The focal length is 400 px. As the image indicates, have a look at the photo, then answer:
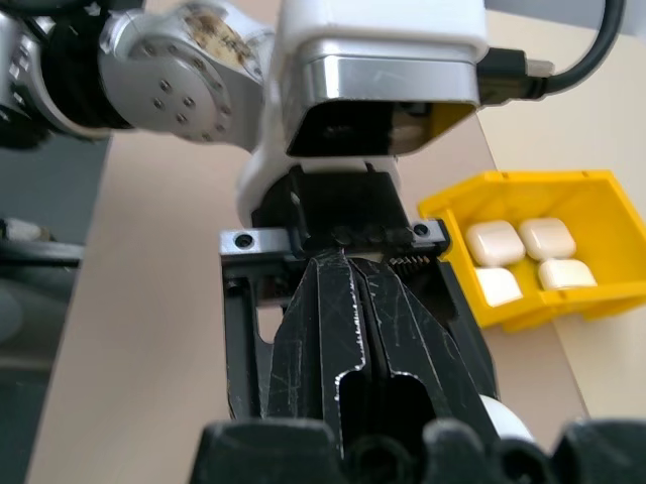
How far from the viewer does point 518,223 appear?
39.8 cm

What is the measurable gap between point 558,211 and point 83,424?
0.44 metres

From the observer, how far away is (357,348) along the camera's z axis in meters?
0.06

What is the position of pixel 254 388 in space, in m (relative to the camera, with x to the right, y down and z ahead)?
(-0.017, 0.039, 0.106)

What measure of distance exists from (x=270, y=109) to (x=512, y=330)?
30.3cm

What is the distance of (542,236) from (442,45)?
0.34 m

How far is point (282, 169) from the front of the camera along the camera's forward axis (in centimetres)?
14.1

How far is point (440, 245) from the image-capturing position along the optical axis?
0.14 meters

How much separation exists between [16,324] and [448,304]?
401 mm

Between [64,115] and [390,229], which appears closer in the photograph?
[390,229]

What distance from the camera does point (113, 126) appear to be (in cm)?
23.2

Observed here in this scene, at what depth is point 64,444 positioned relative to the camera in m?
0.24

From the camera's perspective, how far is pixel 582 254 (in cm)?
38.4

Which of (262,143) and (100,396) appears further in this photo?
(100,396)

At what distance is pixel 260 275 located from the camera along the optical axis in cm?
13.2

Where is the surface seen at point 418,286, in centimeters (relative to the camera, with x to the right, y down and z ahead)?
(3.5, 1.6, 14.1)

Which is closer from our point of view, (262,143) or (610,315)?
(262,143)

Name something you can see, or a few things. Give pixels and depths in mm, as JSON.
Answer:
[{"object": "yellow bin", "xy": [565, 201], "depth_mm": 389}]
